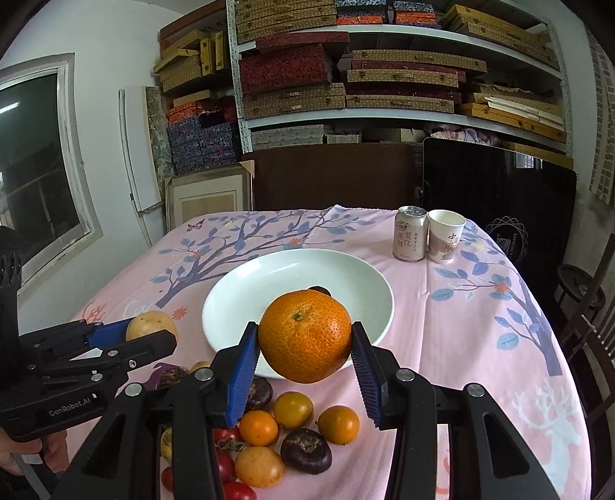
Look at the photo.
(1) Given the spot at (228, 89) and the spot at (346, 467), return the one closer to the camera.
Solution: Pretty sure it's the spot at (346, 467).
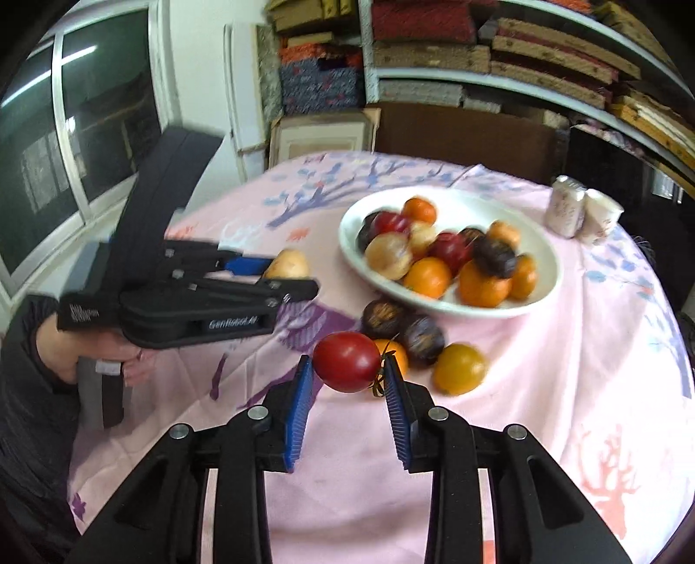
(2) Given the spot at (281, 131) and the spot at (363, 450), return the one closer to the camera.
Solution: Pretty sure it's the spot at (363, 450).
